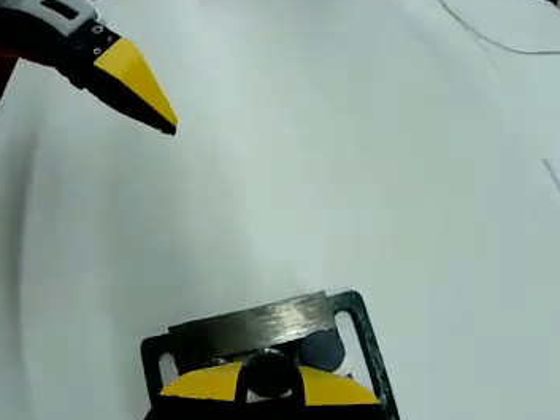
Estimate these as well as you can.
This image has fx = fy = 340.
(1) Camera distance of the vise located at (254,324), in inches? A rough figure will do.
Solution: 6 inches
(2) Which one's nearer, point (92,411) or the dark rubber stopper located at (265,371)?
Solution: the dark rubber stopper located at (265,371)
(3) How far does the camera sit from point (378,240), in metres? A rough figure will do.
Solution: 0.22 metres
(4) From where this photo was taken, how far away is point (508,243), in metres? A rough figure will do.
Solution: 0.23 metres
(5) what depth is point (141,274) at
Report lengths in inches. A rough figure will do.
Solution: 8 inches
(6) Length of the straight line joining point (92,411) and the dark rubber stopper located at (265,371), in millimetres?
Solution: 135 millimetres
